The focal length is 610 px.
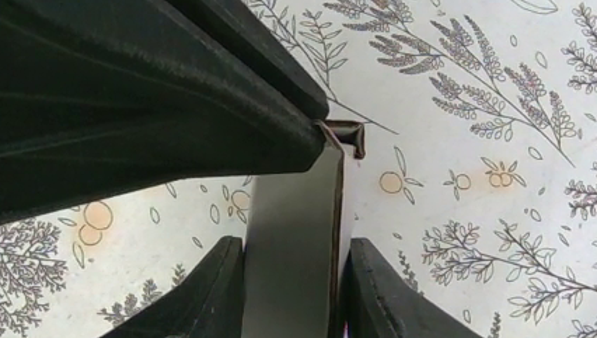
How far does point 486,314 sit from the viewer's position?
0.226 meters

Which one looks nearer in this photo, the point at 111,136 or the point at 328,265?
the point at 111,136

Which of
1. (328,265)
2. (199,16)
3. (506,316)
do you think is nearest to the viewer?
(199,16)

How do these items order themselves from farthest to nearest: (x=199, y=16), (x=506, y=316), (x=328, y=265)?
(x=506, y=316), (x=328, y=265), (x=199, y=16)

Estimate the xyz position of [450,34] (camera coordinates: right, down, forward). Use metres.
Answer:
(0.059, -0.052, 0.236)

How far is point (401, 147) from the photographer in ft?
0.755

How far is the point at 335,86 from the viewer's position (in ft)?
0.758

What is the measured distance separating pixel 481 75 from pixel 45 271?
17.9 cm

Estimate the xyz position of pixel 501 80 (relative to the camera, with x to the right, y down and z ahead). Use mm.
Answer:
(79, -34, 236)

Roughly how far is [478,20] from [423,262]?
97mm

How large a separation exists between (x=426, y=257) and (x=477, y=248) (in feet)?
0.065

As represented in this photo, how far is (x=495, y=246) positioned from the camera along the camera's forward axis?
0.751 feet

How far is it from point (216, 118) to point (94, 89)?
21 mm

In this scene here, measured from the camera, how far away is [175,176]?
0.395 ft

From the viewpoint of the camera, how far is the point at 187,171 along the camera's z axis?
0.395ft

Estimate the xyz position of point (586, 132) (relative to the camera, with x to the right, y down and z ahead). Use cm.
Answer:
(11.2, -1.4, 23.6)

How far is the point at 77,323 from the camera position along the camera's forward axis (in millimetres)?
216

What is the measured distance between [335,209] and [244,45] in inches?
1.70

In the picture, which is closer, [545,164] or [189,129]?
[189,129]

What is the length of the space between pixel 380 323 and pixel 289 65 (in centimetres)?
5.5

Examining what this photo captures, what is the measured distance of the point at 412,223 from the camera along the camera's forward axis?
0.747 feet

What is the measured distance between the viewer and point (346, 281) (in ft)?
0.422
